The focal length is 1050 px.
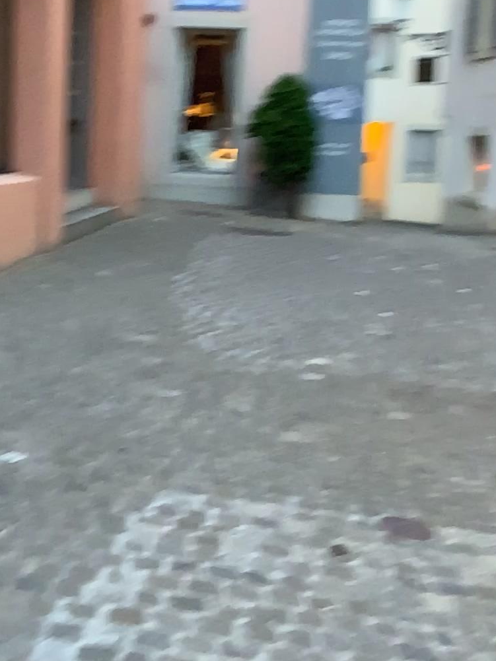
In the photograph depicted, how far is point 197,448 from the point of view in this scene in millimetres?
4179

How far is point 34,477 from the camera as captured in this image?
362 centimetres

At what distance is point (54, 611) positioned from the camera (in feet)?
8.95

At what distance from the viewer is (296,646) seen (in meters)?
2.75

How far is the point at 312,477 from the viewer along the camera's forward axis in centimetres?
401

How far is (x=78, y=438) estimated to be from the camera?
13.4 ft

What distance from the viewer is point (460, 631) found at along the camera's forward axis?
297cm

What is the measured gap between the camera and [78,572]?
117 inches

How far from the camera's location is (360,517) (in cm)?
368
